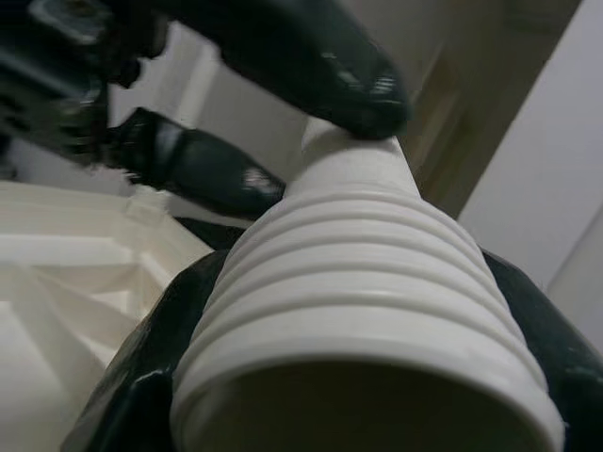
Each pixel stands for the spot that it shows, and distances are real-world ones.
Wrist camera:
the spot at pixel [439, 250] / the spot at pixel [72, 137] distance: 89 mm
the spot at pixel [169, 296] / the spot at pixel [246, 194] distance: 66 mm
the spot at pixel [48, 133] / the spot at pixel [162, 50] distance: 42 mm
